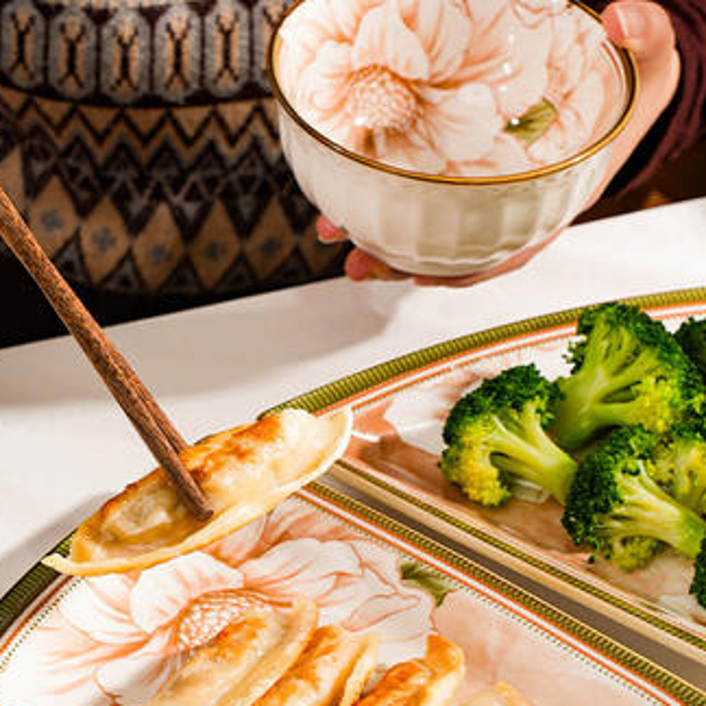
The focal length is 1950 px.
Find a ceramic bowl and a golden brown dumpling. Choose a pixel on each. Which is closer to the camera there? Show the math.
Ceramic bowl: at (447, 114), depth: about 68.3 cm
Golden brown dumpling: at (223, 482), depth: about 53.8 cm
Comparison: 53.8 < 68.3
Answer: golden brown dumpling
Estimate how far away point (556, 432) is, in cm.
61.6
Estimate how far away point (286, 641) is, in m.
0.550
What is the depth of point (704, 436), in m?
0.582
